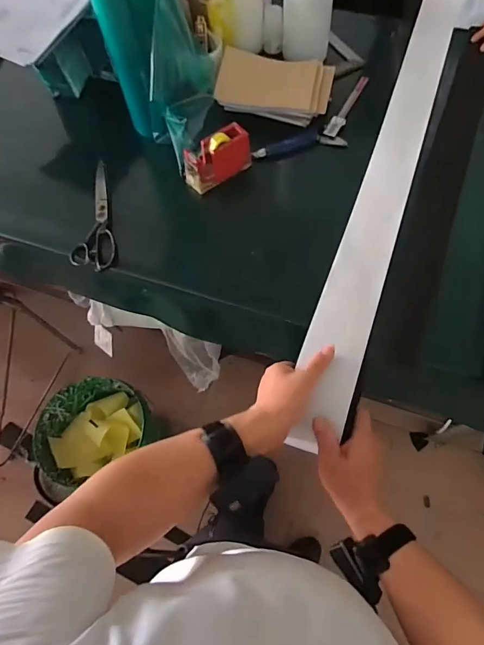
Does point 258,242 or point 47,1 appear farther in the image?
point 258,242

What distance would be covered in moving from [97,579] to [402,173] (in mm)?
685

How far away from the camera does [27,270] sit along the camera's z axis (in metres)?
1.053

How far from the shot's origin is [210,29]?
943 mm

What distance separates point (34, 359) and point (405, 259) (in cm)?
121.7

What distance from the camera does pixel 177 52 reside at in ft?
2.645

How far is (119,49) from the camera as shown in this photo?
787mm

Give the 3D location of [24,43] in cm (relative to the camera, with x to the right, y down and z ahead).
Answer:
(-40.2, -51.6, 78.3)

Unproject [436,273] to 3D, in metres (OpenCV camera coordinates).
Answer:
(0.487, -0.122, 1.015)

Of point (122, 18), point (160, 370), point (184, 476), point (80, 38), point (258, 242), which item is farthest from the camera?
point (160, 370)

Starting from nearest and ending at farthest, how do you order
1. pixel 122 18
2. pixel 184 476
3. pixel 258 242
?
1. pixel 184 476
2. pixel 122 18
3. pixel 258 242

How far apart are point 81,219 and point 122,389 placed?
480 millimetres

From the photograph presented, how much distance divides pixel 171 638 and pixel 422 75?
3.069 ft

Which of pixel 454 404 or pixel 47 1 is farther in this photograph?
pixel 454 404

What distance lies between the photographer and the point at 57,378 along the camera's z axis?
154.3 centimetres

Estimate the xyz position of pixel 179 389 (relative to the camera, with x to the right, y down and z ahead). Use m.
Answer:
(-0.212, 0.228, 1.405)

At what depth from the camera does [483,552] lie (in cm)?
116.1

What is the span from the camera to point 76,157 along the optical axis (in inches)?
43.03

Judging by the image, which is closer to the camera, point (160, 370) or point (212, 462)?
point (212, 462)

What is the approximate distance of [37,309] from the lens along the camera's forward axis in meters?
1.338

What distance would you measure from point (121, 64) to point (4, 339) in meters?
0.873

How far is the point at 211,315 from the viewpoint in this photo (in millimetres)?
1083

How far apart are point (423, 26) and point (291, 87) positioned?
0.305 metres
